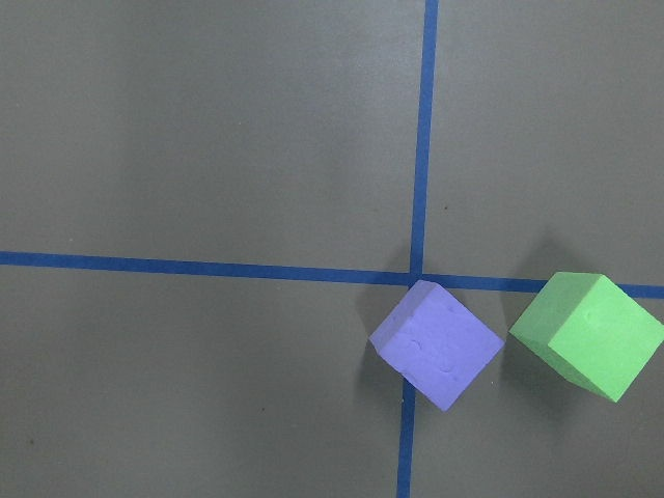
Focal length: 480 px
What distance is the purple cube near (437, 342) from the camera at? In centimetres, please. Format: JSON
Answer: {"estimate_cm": 30.9}
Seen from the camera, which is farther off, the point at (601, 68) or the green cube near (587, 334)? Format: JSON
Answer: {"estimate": "point at (601, 68)"}
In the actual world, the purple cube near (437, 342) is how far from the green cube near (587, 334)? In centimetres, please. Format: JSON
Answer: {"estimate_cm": 9.9}
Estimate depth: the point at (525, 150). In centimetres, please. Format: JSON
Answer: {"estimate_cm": 37.2}
